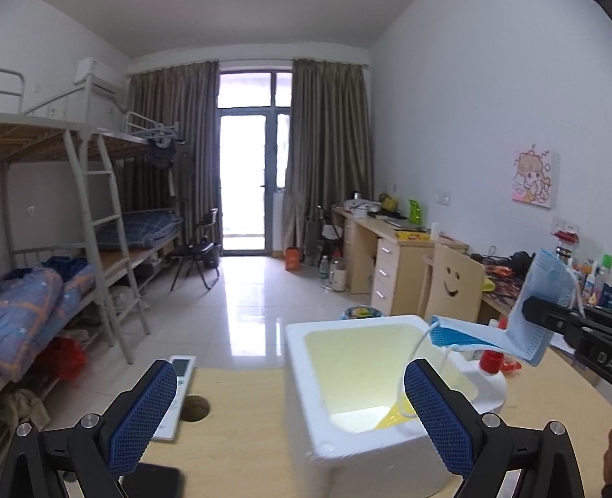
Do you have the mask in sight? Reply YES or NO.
YES
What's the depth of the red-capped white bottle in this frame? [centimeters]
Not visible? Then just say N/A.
22.7
